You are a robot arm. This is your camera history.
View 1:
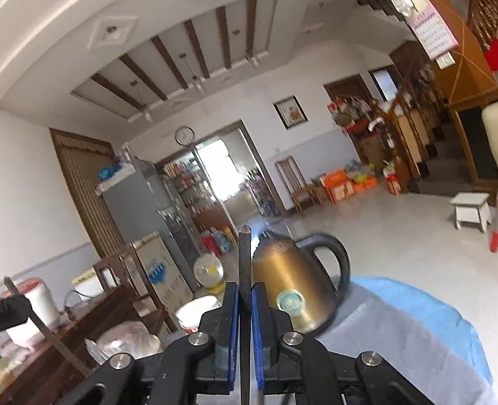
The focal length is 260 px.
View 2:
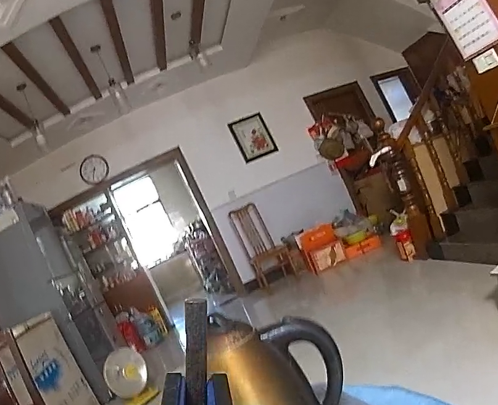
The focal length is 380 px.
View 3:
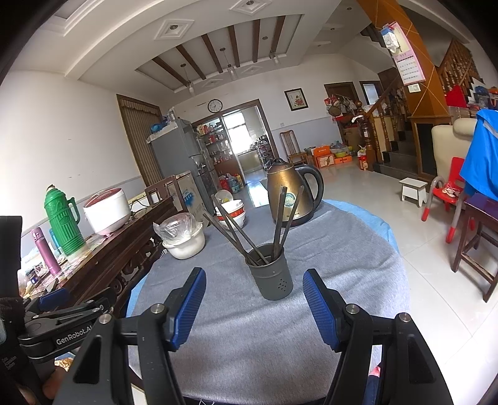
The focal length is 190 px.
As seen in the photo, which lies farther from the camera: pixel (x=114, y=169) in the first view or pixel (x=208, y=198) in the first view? Pixel (x=208, y=198) in the first view.
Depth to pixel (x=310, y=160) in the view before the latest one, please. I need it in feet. About 17 ft.
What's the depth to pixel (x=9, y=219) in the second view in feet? About 8 ft.
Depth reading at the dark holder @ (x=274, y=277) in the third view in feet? About 1 ft.
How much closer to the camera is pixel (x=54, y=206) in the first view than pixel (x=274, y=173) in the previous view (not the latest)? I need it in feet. 10 ft.
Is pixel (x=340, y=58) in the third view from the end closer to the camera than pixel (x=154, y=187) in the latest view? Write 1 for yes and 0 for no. 0
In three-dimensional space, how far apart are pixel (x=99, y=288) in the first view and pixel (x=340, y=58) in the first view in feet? About 18 ft.
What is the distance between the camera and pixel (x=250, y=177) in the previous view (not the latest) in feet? About 16 ft.
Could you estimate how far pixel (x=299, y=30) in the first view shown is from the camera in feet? About 12 ft.
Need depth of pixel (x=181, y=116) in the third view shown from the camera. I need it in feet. About 14 ft.
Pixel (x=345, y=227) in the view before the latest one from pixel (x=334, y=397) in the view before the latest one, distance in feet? About 14 ft.
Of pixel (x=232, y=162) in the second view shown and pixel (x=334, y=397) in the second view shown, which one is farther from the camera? Pixel (x=232, y=162) in the second view shown.
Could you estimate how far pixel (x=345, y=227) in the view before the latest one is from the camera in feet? About 15 ft.
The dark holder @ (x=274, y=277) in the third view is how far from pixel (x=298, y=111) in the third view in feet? About 16 ft.
